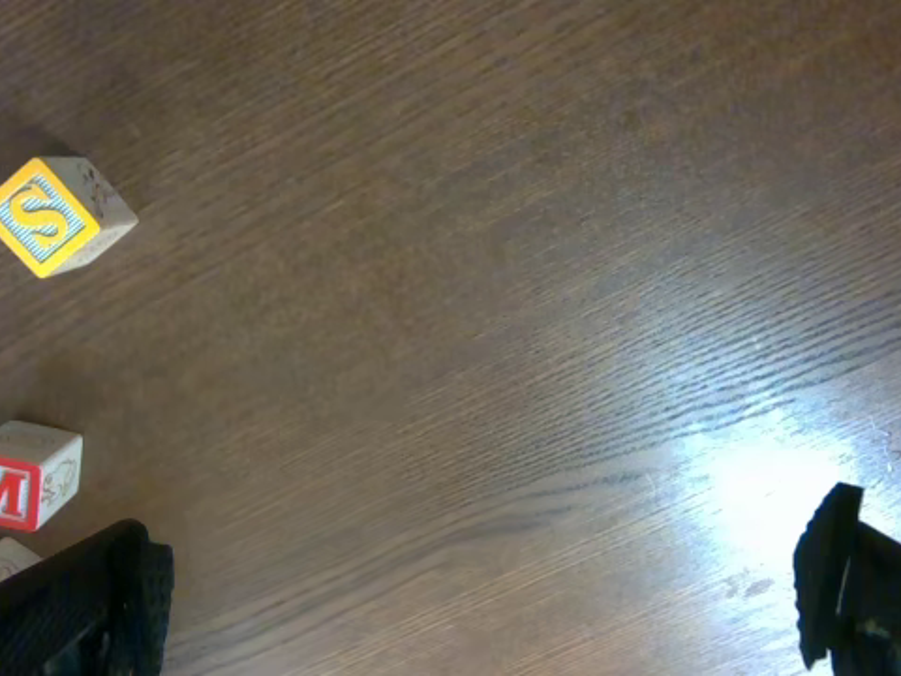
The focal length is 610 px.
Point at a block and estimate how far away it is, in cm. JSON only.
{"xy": [57, 213], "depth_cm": 20.5}
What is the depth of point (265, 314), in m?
0.250
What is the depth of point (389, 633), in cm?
29.8
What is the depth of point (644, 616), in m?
0.302
